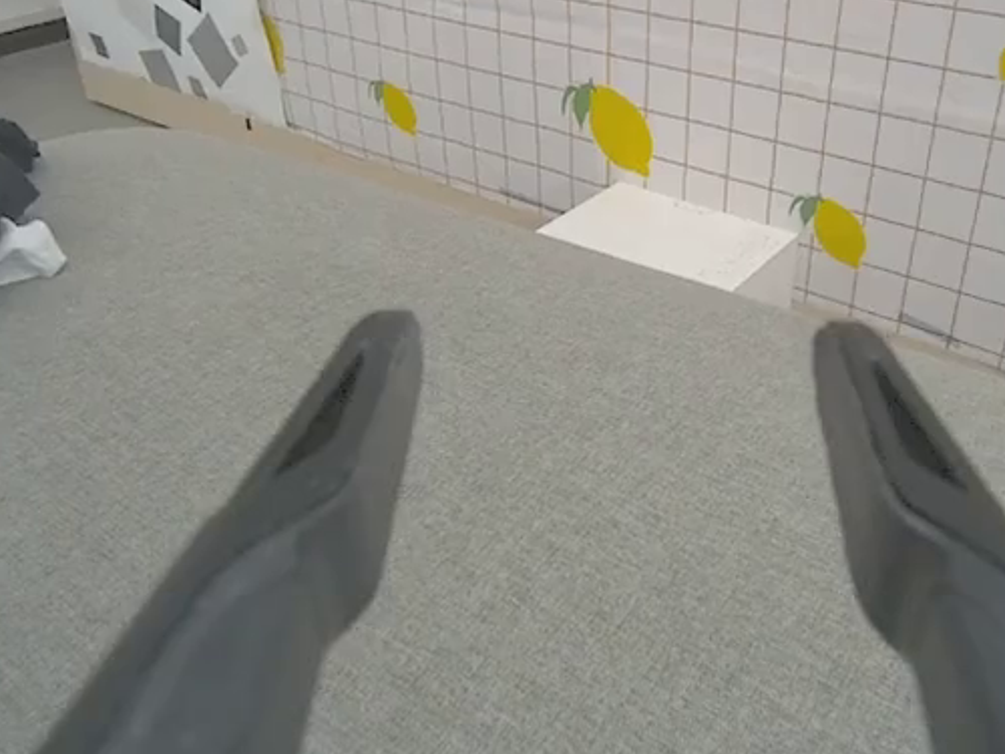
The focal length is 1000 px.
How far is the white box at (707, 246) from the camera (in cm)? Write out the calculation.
Actual size ≈ 22.2 cm
Edge pixels: (578, 207), (795, 273)
Size in pixels = √((795 − 578)² + (273 − 207)²) = 227 px
Distance from the camera = focal length × actual size / size in pixels = 1000 × 22.2 / 227 = 97.8 cm
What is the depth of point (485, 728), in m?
0.25
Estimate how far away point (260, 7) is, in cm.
128.6
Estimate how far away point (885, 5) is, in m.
0.81
